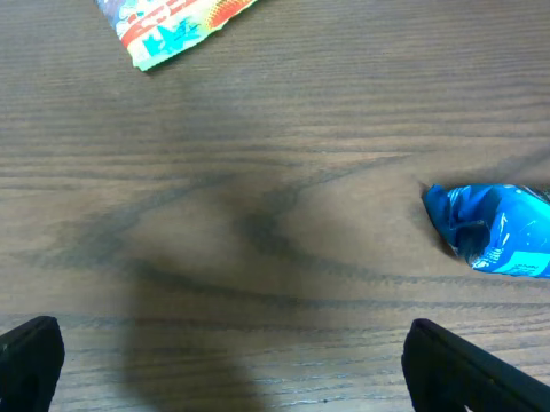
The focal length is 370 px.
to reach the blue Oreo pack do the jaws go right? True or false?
true
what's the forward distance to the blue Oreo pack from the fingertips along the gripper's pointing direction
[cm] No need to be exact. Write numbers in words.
seven centimetres
